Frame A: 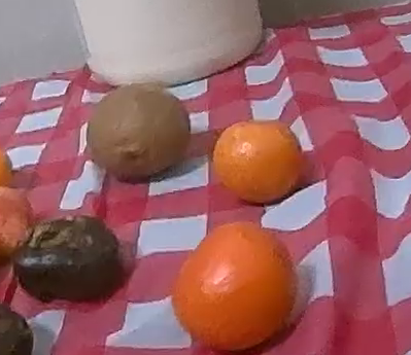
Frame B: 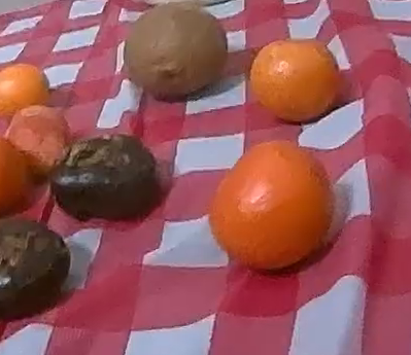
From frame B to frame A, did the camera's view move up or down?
up
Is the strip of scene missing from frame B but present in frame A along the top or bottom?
top
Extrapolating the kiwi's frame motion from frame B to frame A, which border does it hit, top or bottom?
bottom
